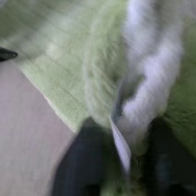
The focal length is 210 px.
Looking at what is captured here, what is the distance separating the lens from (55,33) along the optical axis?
149mm

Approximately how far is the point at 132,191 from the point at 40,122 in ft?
0.466

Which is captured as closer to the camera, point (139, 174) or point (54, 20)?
point (139, 174)

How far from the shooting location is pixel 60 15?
0.504ft

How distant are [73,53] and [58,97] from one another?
0.096 ft

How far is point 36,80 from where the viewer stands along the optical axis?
5.63 inches

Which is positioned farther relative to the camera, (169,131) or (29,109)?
(29,109)

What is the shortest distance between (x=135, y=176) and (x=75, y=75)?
0.226 ft

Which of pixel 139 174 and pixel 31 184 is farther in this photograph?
pixel 31 184

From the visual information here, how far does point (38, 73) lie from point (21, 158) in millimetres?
97

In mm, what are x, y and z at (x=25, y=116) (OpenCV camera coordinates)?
(-72, 18, 210)

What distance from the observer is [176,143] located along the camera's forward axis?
65mm

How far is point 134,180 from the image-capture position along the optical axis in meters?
0.071

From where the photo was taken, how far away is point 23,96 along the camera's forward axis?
218mm

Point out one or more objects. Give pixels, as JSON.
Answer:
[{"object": "towel", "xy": [145, 80]}]

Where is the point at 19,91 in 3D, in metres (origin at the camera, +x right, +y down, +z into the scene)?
(-0.082, -0.007, 0.222)

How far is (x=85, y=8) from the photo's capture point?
0.141 m

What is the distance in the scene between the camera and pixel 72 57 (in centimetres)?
12.9
